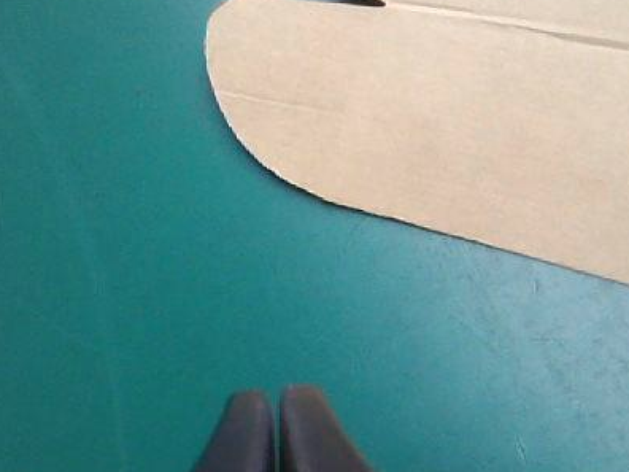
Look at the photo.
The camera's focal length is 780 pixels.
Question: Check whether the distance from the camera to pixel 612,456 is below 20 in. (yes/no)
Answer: Yes.

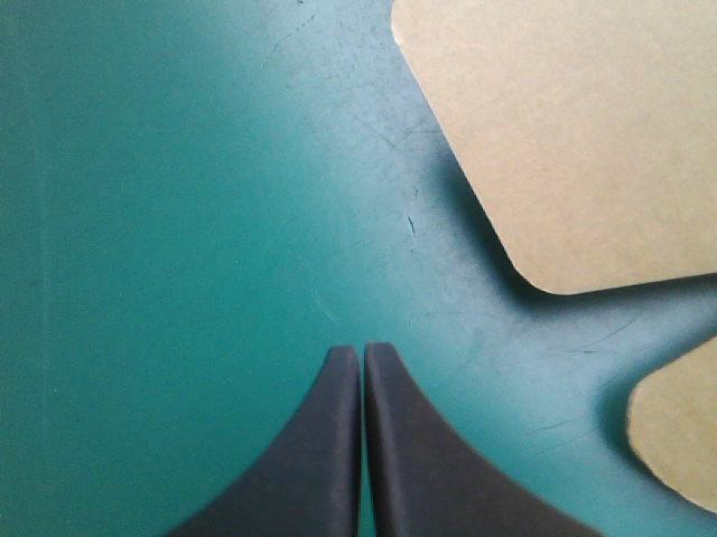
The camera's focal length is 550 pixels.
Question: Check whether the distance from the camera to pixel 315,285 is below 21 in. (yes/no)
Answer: Yes.

